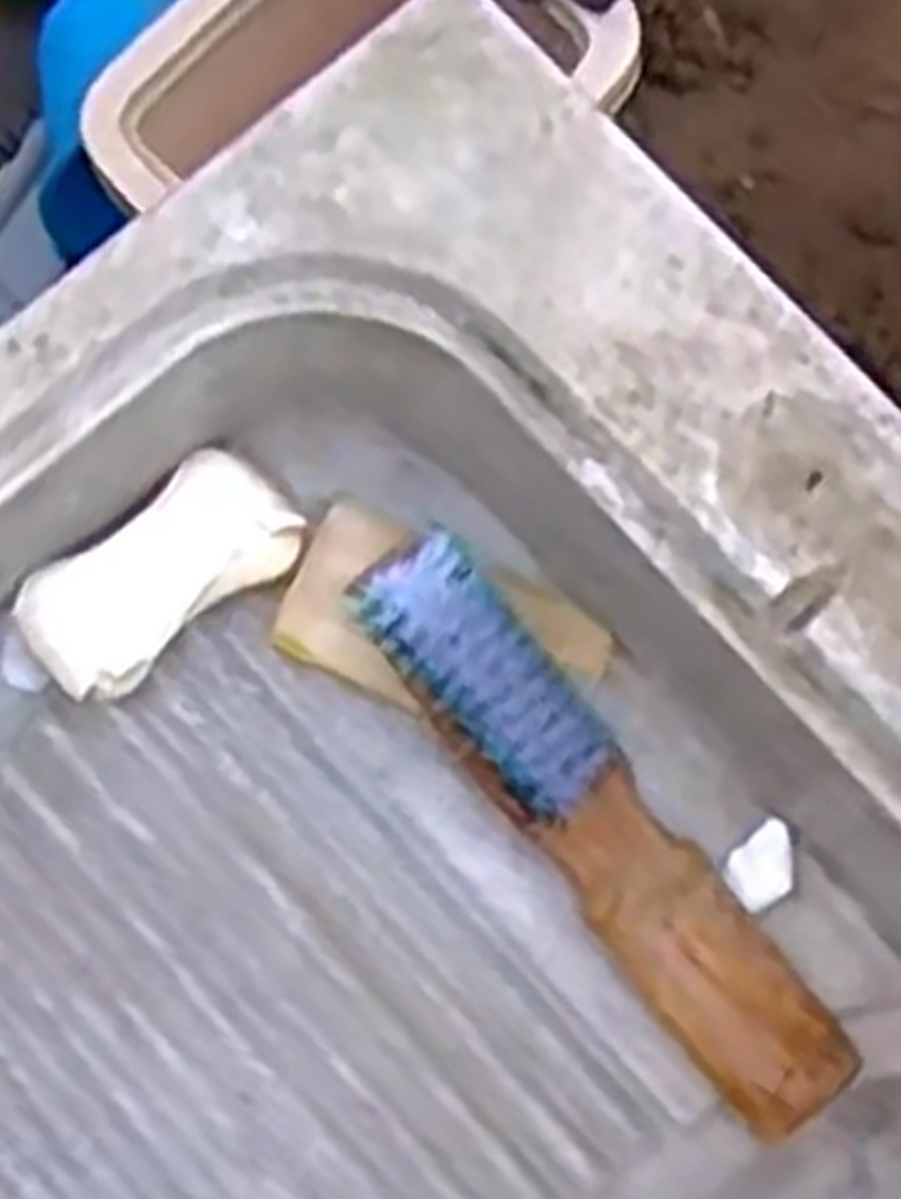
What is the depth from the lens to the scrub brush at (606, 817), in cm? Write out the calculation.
Edges: (385, 557), (819, 1112)
True size across the view ≈ 21.6 cm
Size in pixels = √((819 − 385)² + (1112 − 557)²) = 705 px
Focal length ≈ 1860 px
Depth = focal length × true size / size in pixels = 1860 × 21.6 / 705 = 57.0 cm
